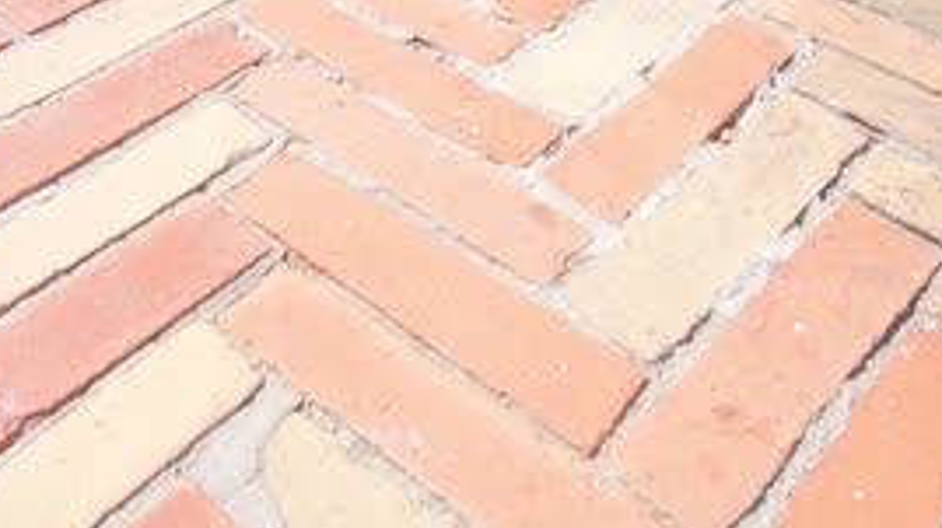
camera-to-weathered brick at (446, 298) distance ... 60.2 cm
